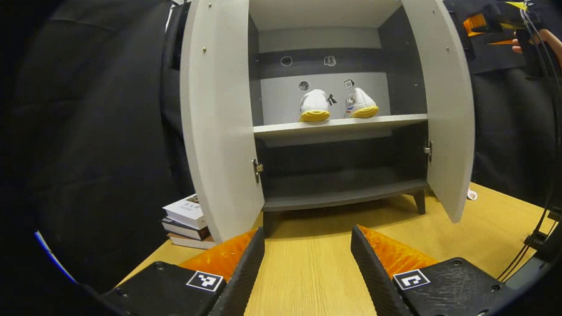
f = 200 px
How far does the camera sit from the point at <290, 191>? 59.0 cm
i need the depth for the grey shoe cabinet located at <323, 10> 48.0 cm
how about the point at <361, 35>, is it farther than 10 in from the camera yep
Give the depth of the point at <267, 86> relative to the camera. 70.2 cm
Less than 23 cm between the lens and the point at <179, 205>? nope
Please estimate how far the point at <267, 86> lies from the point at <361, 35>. 44.4 cm
